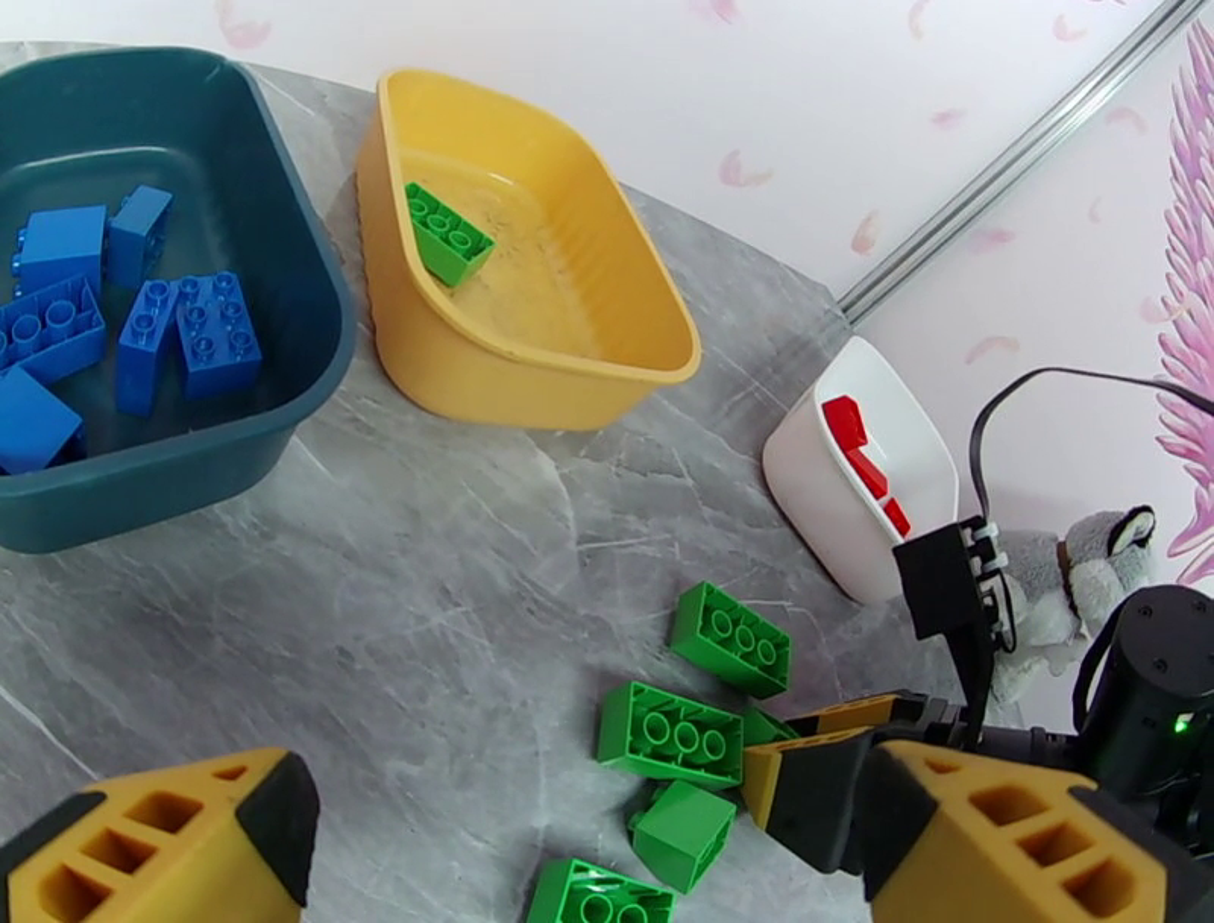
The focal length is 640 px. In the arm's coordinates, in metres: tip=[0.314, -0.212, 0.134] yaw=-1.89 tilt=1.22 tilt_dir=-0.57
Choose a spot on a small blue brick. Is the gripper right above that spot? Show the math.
Small blue brick: at (137, 228)
Spot straight below the gripper: (371, 829)
Error right in the picture ≈ -0.159 m
Error up in the picture ≈ 0.177 m
Picture right, in the arm's axes = (cos(yaw), sin(yaw)) = (cos(-1.89), sin(-1.89)) = (-0.314, -0.949)
Picture up, in the arm's axes = (-sin(yaw), cos(yaw)) = (0.949, -0.314)
Move = error right × picture right + error up × picture up = -0.159 × (-0.314, -0.949) + 0.177 × (0.949, -0.314) = (0.218, 0.095) m
Target = tip + move = (0.314, -0.212) + (0.218, 0.095) = (0.532, -0.117) m
Length of the move = √(0.218² + 0.095²) = 0.238 m
Lined up (within 0.02 m)? 0.238 ≥ 0.02, so no
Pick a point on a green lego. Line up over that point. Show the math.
Green lego: at (730, 642)
Spot straight below the gripper: (371, 829)
Error right in the picture ≈ 0.151 m
Error up in the picture ≈ 0.100 m
Picture right, in the arm's axes = (cos(yaw), sin(yaw)) = (cos(-1.89), sin(-1.89)) = (-0.314, -0.949)
Picture up, in the arm's axes = (-sin(yaw), cos(yaw)) = (0.949, -0.314)
Move = error right × picture right + error up × picture up = 0.151 × (-0.314, -0.949) + 0.100 × (0.949, -0.314) = (0.047, -0.175) m
Target = tip + move = (0.314, -0.212) + (0.047, -0.175) = (0.361, -0.387) m
Length of the move = √(0.047² + (-0.175)²) = 0.181 m
Already lined up (within 0.02 m)? 0.181 ≥ 0.02, so no
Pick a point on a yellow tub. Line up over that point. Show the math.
Yellow tub: at (571, 325)
Spot straight below the gripper: (371, 829)
Error right in the picture ≈ 0.067 m
Error up in the picture ≈ 0.283 m
Picture right, in the arm's axes = (cos(yaw), sin(yaw)) = (cos(-1.89), sin(-1.89)) = (-0.314, -0.949)
Picture up, in the arm's axes = (-sin(yaw), cos(yaw)) = (0.949, -0.314)
Move = error right × picture right + error up × picture up = 0.067 × (-0.314, -0.949) + 0.283 × (0.949, -0.314) = (0.248, -0.152) m
Target = tip + move = (0.314, -0.212) + (0.248, -0.152) = (0.562, -0.364) m
Length of the move = √(0.248² + (-0.152)²) = 0.291 m
Already lined up (within 0.02 m)? 0.291 ≥ 0.02, so no
